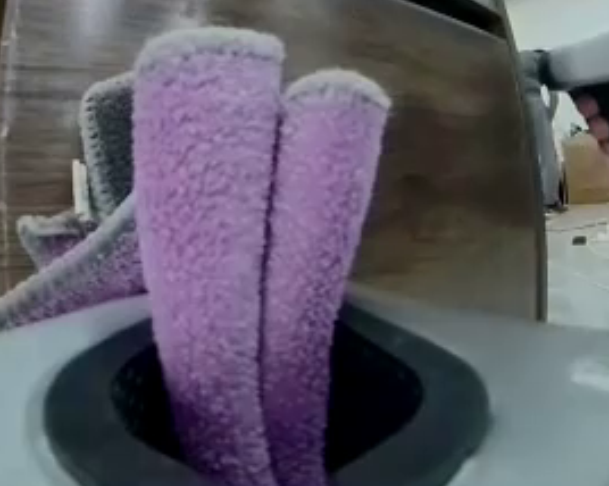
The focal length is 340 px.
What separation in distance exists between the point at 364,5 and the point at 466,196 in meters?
0.137

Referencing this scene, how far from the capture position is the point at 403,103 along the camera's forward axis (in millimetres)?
174

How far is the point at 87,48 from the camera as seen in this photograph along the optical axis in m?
0.084

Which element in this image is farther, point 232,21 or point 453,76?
point 453,76

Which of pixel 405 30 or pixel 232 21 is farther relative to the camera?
pixel 405 30

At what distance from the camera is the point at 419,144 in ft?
0.610

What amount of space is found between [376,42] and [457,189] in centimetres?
10.7

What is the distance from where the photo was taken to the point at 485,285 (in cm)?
24.9

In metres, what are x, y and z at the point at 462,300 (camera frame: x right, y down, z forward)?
(0.102, 0.041, 0.233)

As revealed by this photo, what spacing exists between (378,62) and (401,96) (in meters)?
0.023

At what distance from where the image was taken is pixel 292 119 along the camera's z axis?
6.0 cm

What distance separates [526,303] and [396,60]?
25.0 centimetres

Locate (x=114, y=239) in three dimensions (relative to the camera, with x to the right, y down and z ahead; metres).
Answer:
(-0.040, 0.001, 0.069)

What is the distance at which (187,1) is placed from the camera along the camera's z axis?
98 millimetres

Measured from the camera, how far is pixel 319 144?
0.203ft

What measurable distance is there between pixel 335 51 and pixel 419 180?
0.086 metres

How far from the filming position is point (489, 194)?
9.47 inches

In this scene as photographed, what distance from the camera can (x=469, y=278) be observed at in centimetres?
23.3

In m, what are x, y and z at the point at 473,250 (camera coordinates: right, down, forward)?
(0.112, 0.010, 0.232)

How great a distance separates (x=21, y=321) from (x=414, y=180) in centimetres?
18.0
